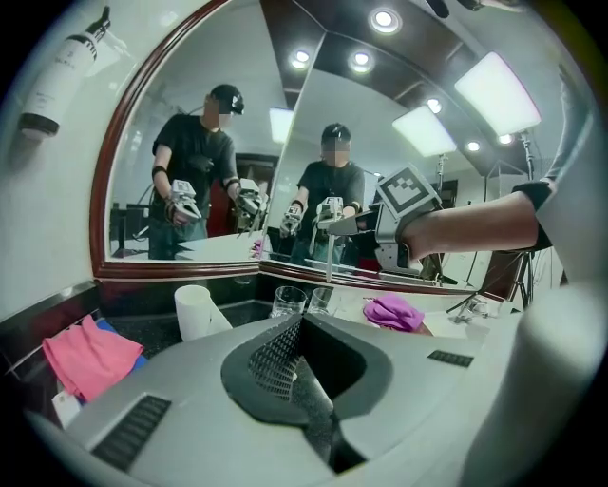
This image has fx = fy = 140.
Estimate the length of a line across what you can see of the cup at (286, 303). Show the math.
Real size: about 6.8 cm
Edges: (274, 300), (303, 307)
Size in pixels = sqrt((303 - 274)^2 + (307 - 300)^2) = 30 px
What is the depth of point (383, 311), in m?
0.333
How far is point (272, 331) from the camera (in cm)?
7.4
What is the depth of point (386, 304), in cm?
34.5
